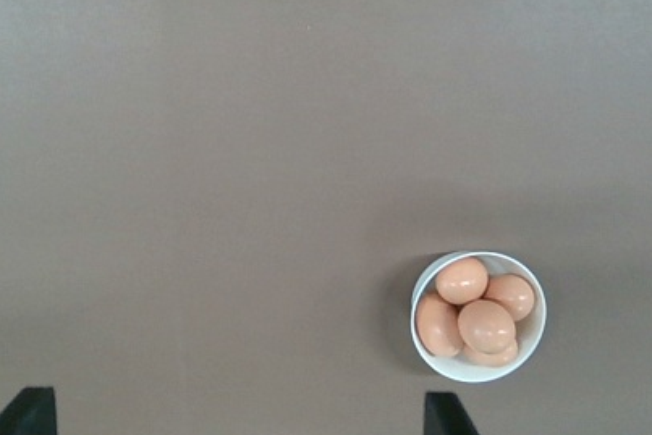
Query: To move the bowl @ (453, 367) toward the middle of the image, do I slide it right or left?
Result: left
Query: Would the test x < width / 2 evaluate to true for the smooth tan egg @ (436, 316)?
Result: no
